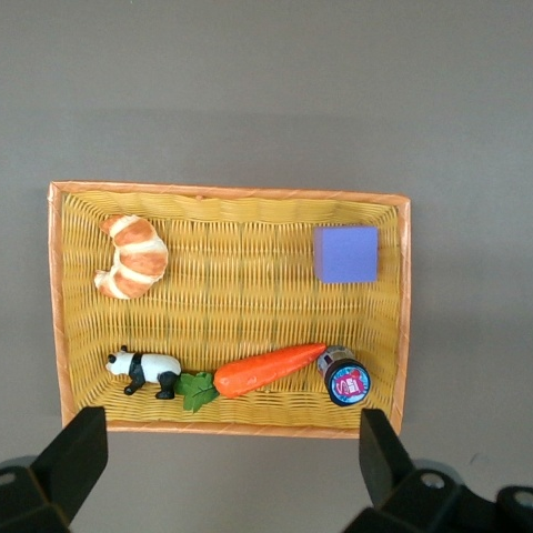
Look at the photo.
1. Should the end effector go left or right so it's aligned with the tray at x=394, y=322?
Looks like right.
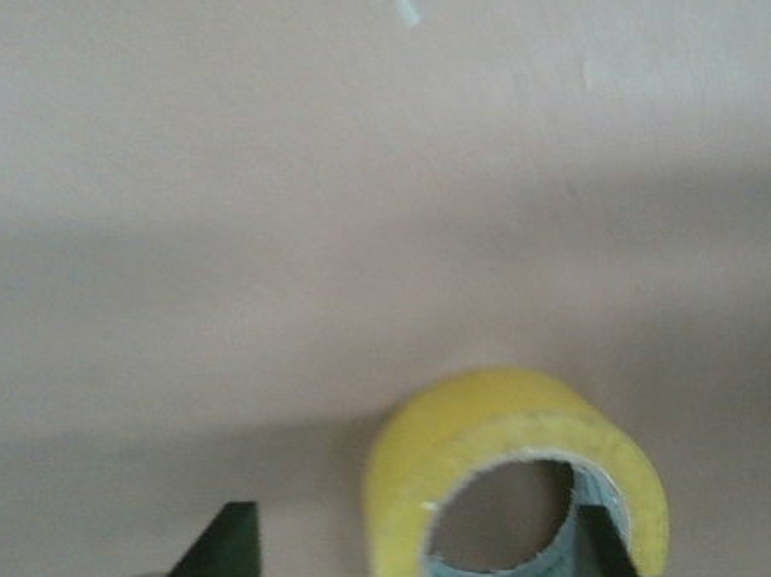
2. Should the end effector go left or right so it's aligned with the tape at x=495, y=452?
Looks like right.
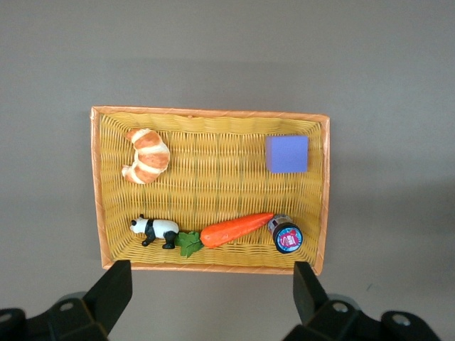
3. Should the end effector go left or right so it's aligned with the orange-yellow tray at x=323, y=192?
Looks like right.
